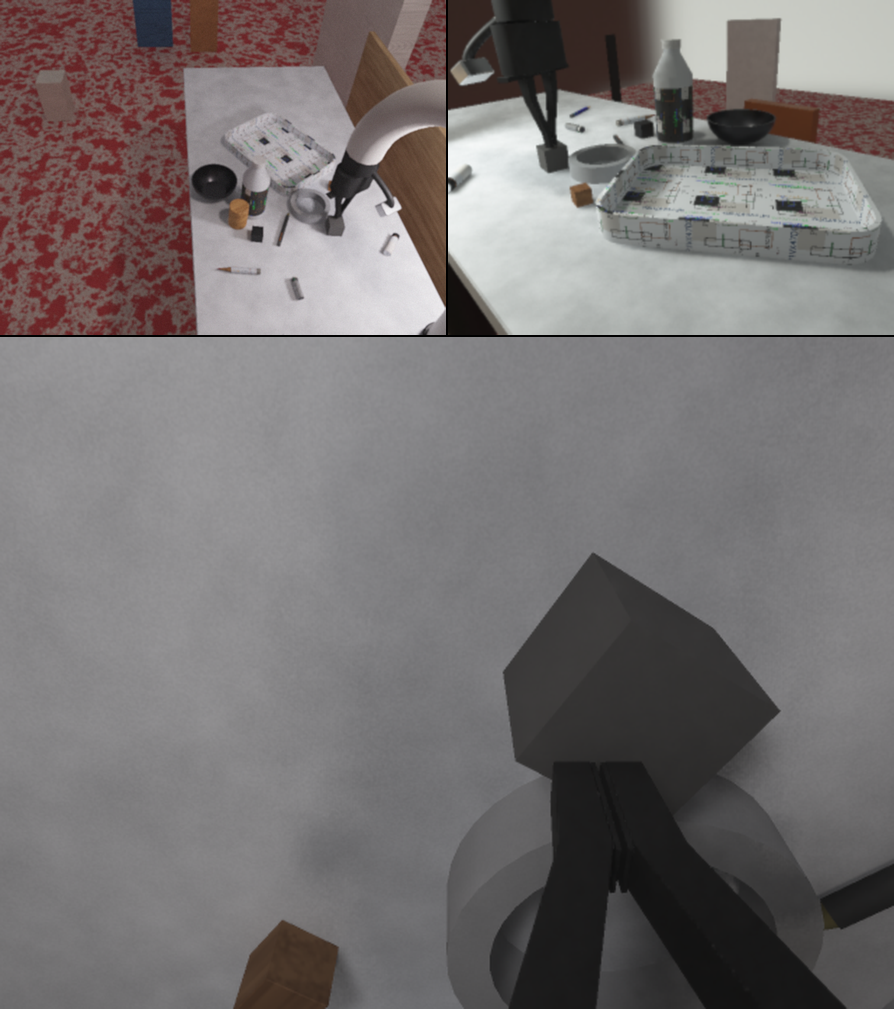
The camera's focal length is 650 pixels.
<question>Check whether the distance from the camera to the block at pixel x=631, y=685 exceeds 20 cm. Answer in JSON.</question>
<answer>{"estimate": false}</answer>
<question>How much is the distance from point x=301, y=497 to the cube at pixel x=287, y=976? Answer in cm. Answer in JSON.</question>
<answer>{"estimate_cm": 13.7}</answer>
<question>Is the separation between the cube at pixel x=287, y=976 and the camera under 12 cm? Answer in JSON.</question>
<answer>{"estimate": false}</answer>
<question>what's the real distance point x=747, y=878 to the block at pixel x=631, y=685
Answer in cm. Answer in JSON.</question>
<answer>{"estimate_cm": 7.4}</answer>
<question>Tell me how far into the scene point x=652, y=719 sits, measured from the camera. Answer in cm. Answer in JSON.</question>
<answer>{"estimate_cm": 12.2}</answer>
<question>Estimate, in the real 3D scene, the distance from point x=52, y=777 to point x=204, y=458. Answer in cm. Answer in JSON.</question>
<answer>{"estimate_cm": 10.1}</answer>
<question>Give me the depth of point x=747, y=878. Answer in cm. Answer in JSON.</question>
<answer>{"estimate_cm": 15.9}</answer>
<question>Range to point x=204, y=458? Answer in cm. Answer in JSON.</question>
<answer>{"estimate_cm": 13.4}</answer>
